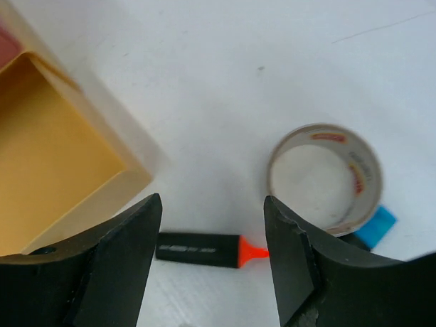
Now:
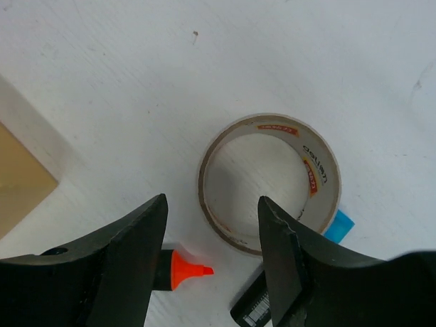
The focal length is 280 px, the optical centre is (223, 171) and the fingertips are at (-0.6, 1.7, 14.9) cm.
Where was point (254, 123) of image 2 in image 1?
[309, 132]
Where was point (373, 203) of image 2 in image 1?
[415, 204]
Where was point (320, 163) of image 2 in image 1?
[365, 167]
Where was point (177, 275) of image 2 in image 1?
[243, 256]
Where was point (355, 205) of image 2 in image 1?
[399, 204]
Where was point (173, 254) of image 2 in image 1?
[239, 239]
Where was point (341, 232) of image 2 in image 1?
[384, 227]
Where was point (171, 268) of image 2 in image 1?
[238, 250]
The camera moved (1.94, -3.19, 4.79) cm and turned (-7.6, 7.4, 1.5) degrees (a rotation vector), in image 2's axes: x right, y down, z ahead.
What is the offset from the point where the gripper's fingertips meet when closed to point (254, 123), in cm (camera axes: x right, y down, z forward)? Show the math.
Same point in image 1: (309, 132)
Lens distortion: small
With the camera's turn undone = (309, 132) rotated by (7.6, -7.4, -1.5) degrees = (271, 93)
Parallax in y = 93 - 123 = -30 px
Pixels from centre = 93 - 171 = -78 px
Depth = (focal length * move down - pixels from centre * move ahead) / parallax = (280 * (-3.19) - (-78) * 4.79) / (-30) = (-893.2 - (-373.62)) / (-30) = -519.58 / (-30) = 17.3 cm
Right of the camera = (x - centre x) * depth / focal length = (254 - 223) * 17.3 / 280 = 1.9 cm
Down from the camera = (y - centre y) * depth / focal length = (123 - 171) * 17.3 / 280 = -3.0 cm
Offset = (right, down, depth) - fingertips = (1.9, -3.0, 17.3) - (-0.6, 1.7, 14.9) = (2.5, -4.7, 2.4) cm
Between the fingers? no
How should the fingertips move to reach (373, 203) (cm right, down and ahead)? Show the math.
Same point in image 1: (415, 204)
Lens distortion: small
With the camera's turn undone = (415, 204) rotated by (7.6, -7.4, -1.5) degrees = (365, 161)
Parallax in y = 161 - 203 = -42 px
Pixels from centre = 161 - 171 = -10 px
Depth = (focal length * move down - pixels from centre * move ahead) / parallax = (280 * (-3.19) - (-10) * 4.79) / (-42) = (-893.2 - (-47.9)) / (-42) = -845.3 / (-42) = 20.1 cm
Right of the camera: about 10.9 cm
Down from the camera: about 2.4 cm
Offset = (right, down, depth) - fingertips = (10.9, 2.4, 20.1) - (-0.6, 1.7, 14.9) = (11.5, 0.7, 5.2) cm
Between the fingers? no
